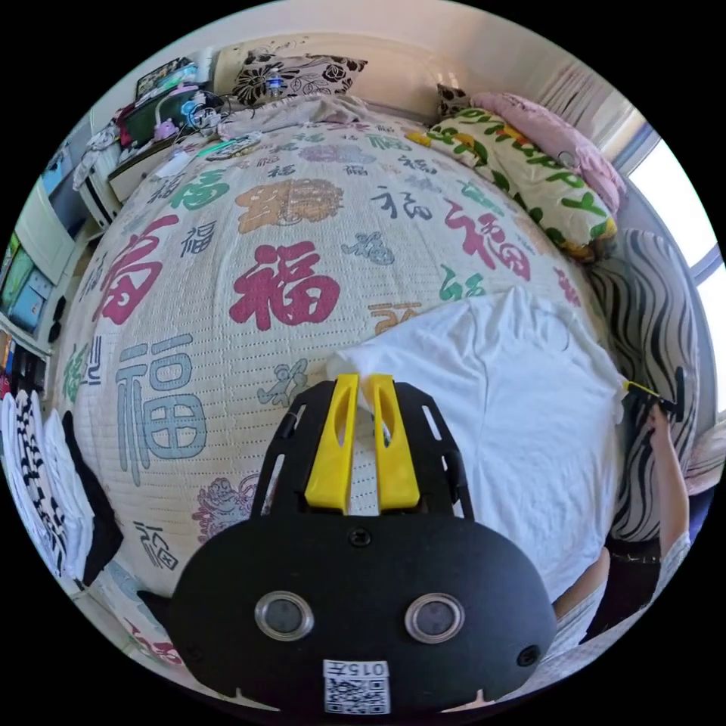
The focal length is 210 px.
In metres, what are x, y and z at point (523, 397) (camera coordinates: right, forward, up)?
(0.267, 0.298, -0.046)

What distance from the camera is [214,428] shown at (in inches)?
8.37

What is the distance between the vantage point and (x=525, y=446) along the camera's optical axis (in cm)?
27.6

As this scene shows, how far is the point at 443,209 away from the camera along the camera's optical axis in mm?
408

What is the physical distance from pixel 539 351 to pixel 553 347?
0.232 feet

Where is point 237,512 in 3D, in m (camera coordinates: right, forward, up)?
(-0.153, 0.190, -0.169)

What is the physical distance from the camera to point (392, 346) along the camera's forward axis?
27.8cm

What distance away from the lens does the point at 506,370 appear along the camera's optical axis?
303 mm

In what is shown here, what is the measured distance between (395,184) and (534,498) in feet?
2.44

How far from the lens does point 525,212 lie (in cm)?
59.7

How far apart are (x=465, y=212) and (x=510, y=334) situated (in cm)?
36.2

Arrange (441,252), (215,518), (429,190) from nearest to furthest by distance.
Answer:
(215,518) < (441,252) < (429,190)

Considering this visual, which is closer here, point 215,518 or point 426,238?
point 215,518

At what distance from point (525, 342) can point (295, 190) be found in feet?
1.88

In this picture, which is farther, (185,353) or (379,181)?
(379,181)

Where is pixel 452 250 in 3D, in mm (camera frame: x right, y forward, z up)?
(171, 357, 235)

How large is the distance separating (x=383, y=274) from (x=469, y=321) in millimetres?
155

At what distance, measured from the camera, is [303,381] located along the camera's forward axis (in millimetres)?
248

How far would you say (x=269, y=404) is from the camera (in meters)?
0.23

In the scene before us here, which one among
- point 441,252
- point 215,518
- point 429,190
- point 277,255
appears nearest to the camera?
point 215,518

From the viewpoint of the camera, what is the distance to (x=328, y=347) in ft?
0.87

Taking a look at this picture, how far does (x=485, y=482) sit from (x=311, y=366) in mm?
291
